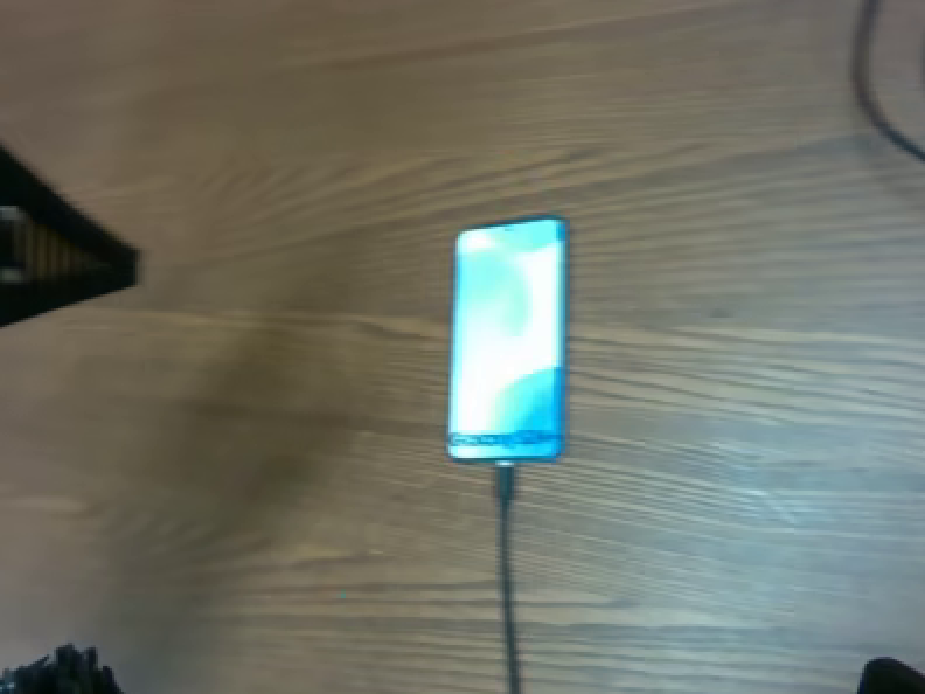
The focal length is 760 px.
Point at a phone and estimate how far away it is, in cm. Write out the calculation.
Location: (508, 384)
Edge pixels: (506, 460), (511, 222)
Span in pixels = sqrt((511 - 506)^2 + (460 - 222)^2) = 238 px
True span: about 15.8 cm
Depth = focal length * true span / span in pixels = 760 * 15.8 / 238 = 50.5 cm
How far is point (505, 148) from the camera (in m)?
0.525
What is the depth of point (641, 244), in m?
0.472
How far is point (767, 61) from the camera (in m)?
0.464
